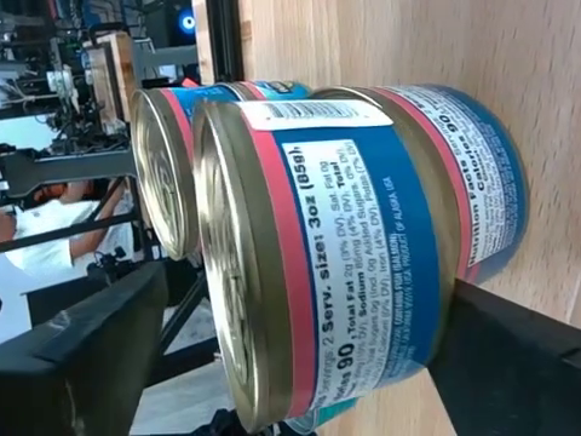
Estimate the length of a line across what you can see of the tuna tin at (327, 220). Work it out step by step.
True span ≈ 7.0 cm
Edges: (313, 100), (350, 397)
Span in pixels = √((350 - 313)² + (397 - 100)²) = 299 px
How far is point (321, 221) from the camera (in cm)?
7.7
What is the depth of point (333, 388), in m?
0.09
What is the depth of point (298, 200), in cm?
7.7
